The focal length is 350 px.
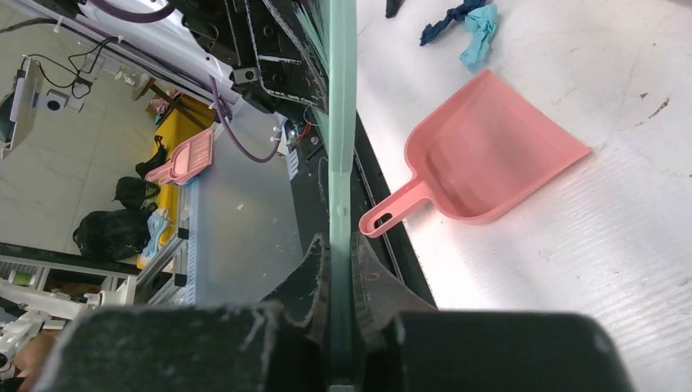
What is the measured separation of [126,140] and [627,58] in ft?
11.596

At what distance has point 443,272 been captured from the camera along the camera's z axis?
336mm

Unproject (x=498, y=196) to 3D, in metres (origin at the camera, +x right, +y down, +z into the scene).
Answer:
(0.145, 0.002, 0.322)

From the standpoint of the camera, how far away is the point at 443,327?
0.032 m

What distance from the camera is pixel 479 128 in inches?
14.15

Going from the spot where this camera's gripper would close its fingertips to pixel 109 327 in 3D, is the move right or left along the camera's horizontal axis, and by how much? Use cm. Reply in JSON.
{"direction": "left", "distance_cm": 2.0}

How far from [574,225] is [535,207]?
0.110 feet

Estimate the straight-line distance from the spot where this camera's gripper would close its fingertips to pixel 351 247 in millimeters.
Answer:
34

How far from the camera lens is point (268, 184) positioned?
0.639 m

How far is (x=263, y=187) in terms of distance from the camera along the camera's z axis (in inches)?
25.53

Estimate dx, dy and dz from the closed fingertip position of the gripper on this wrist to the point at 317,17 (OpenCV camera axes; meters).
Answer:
(-0.012, -0.118, 0.049)

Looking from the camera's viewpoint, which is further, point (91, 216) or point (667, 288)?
point (91, 216)

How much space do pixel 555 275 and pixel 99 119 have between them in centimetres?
359.0

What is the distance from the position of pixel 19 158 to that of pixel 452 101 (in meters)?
3.153

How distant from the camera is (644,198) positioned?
0.244 metres

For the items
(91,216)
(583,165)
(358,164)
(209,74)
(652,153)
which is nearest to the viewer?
(652,153)

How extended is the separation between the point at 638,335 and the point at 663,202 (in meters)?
0.092

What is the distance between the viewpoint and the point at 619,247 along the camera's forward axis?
0.804ft

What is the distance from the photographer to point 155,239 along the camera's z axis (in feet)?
8.038

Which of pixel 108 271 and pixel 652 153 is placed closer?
pixel 652 153

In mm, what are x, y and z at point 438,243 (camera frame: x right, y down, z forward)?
(97, 50, 351)

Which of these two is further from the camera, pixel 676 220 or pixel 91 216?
pixel 91 216

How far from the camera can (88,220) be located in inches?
94.92

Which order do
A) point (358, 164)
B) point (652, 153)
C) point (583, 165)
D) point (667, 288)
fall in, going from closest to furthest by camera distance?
point (667, 288) → point (652, 153) → point (583, 165) → point (358, 164)

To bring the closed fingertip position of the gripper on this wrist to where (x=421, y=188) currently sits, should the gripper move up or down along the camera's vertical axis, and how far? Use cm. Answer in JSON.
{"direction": "up", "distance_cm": 2.4}

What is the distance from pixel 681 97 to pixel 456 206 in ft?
0.601

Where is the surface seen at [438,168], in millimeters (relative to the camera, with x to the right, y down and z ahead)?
(105, -28, 380)
